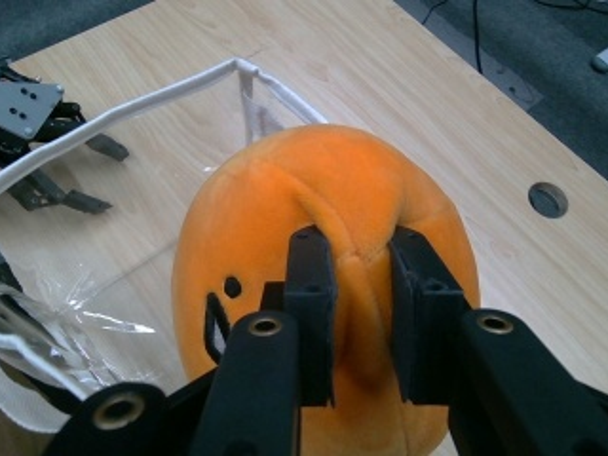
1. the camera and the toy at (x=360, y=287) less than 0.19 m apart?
Yes.
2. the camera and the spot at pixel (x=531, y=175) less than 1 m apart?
Yes.
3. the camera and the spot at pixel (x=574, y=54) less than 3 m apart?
Yes.
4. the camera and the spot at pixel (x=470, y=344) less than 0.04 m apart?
No.
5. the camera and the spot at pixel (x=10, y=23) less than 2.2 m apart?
Yes.
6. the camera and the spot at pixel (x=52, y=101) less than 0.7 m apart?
Yes.
